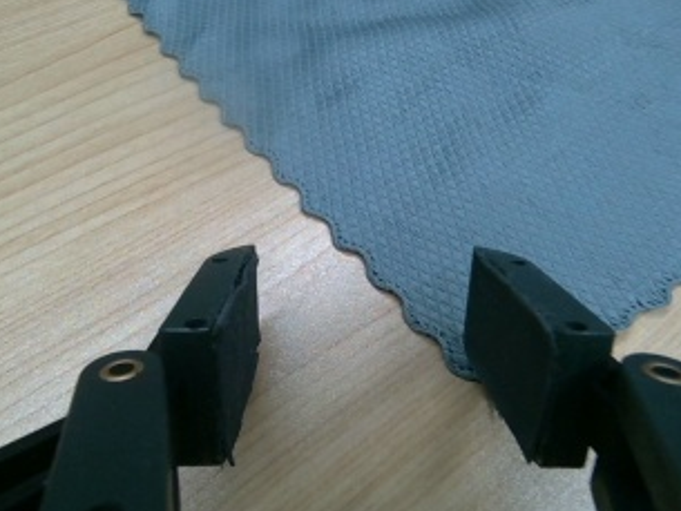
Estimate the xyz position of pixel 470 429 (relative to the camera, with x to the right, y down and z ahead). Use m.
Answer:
(0.027, 0.036, 0.101)

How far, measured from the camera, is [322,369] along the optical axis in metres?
0.106

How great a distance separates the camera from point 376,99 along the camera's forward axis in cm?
15.2

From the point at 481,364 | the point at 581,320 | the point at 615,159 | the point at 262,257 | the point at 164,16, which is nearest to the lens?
the point at 581,320

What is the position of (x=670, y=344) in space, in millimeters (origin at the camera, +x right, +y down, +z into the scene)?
(75, 20, 114)

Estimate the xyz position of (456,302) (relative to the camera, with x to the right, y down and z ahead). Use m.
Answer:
(0.027, 0.011, 0.116)

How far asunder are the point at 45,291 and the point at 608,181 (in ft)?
0.494

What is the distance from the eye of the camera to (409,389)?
0.343 feet

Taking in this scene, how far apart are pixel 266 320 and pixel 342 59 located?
0.317 ft

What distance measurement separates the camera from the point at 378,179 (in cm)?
13.5

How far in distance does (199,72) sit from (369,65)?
5.5 cm

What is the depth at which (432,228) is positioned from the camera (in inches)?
5.00

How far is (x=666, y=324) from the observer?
0.116 meters

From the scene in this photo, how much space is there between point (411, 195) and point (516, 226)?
0.028 metres

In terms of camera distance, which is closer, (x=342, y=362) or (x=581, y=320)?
(x=581, y=320)

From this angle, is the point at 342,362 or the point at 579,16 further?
the point at 579,16

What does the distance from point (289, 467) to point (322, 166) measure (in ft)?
0.259

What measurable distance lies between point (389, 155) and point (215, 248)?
57 millimetres

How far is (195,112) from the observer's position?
0.477 feet

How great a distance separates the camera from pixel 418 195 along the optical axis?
133 mm

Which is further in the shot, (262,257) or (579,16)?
(579,16)

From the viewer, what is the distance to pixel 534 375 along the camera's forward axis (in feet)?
0.237

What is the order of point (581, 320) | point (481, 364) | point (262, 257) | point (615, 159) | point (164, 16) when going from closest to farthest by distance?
point (581, 320) → point (481, 364) → point (262, 257) → point (615, 159) → point (164, 16)
